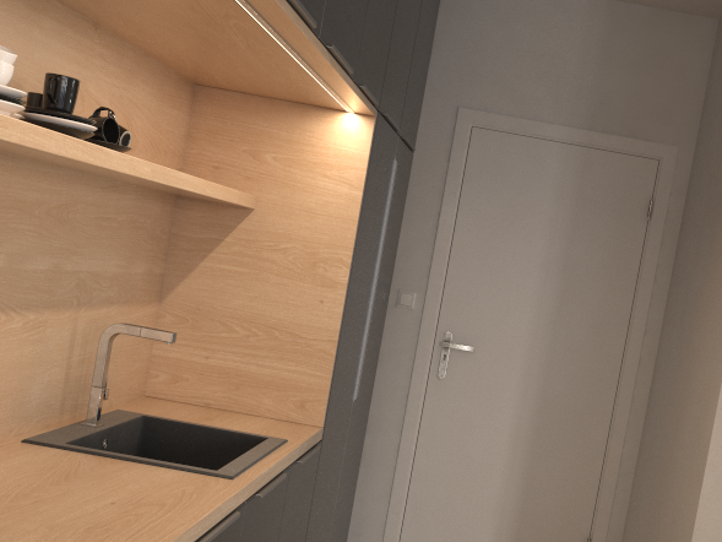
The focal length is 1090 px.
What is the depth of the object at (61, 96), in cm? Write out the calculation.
Edges: (63, 75), (56, 110)
Actual size: about 7.4 cm
Size in the image = sqrt((63 - 56)^2 + (110 - 75)^2) = 36 px
Depth = focal length * actual size / size in the image = 1090 * 7.4 / 36 = 224.1 cm
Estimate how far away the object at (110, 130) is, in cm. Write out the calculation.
Edges: (110, 108), (110, 147)
Actual size: about 9.1 cm
Size in the image = 147 - 108 = 39 px
Depth = focal length * actual size / size in the image = 1090 * 9.1 / 39 = 254.3 cm
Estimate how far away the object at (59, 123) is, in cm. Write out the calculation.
Edges: (22, 116), (96, 129)
Actual size: about 15.5 cm
Size in the image = sqrt((96 - 22)^2 + (129 - 116)^2) = 75 px
Depth = focal length * actual size / size in the image = 1090 * 15.5 / 75 = 225.3 cm
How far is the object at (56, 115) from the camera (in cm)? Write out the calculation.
Edges: (24, 114), (93, 120)
Actual size: about 14.2 cm
Size in the image = sqrt((93 - 24)^2 + (120 - 114)^2) = 69 px
Depth = focal length * actual size / size in the image = 1090 * 14.2 / 69 = 224.3 cm
